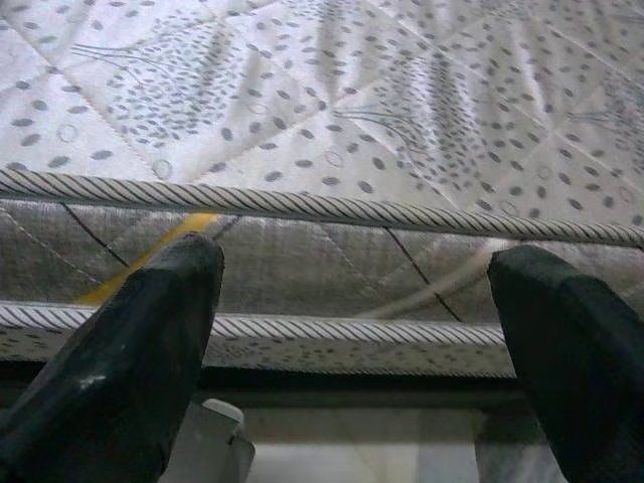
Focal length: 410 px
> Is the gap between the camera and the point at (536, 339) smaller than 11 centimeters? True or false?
true
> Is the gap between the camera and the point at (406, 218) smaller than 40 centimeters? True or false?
true
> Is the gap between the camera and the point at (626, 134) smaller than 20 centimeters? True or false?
false
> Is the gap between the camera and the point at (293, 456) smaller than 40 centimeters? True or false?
false
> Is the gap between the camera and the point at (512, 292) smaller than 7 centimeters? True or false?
false
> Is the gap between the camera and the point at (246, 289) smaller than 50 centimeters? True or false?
true
